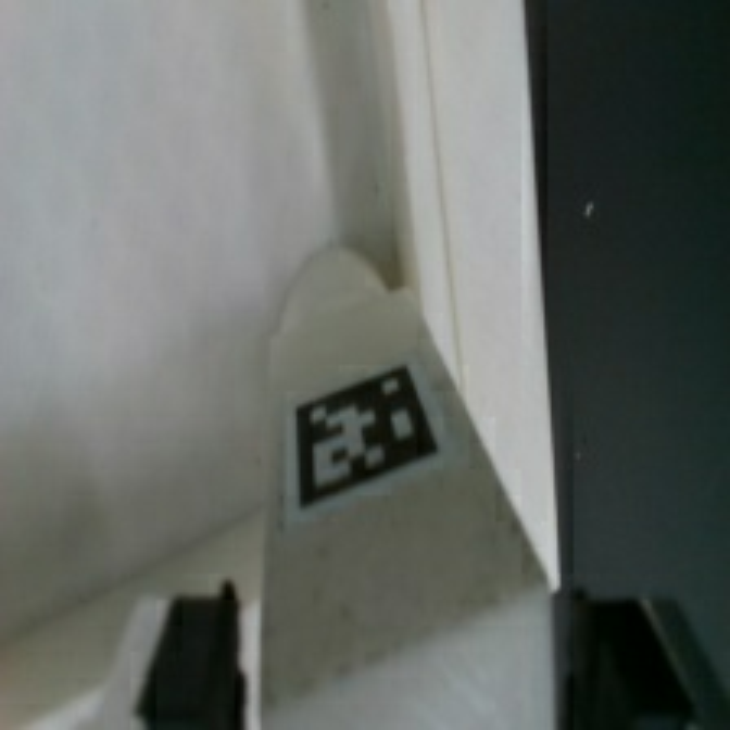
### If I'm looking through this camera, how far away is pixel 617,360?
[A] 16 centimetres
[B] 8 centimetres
[A] 16 centimetres

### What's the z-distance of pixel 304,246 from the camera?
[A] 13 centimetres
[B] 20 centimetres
[A] 13 centimetres

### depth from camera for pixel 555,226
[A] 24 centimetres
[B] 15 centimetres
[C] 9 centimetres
[B] 15 centimetres

